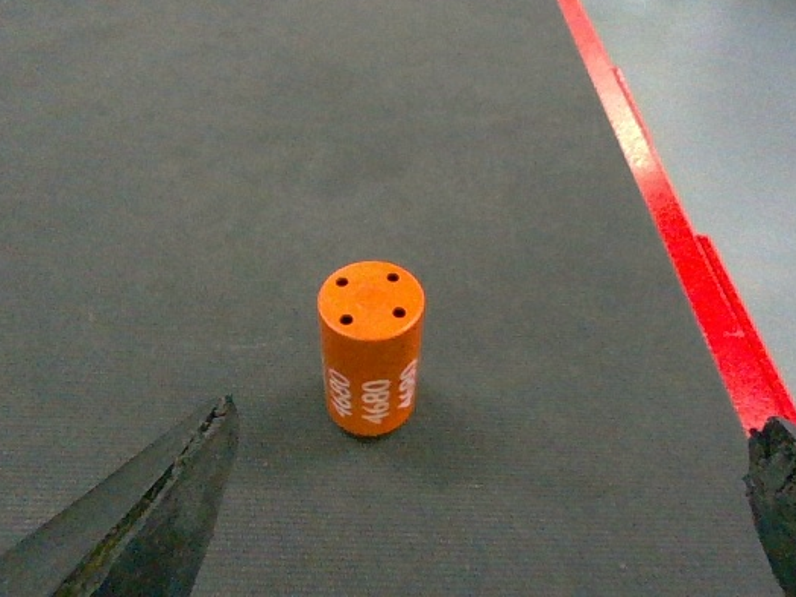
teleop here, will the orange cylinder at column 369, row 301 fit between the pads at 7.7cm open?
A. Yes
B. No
A

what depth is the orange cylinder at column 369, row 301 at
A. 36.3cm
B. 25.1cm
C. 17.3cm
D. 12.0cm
B

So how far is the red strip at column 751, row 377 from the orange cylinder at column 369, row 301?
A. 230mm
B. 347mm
A

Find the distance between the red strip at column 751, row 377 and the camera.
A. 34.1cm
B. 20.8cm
A

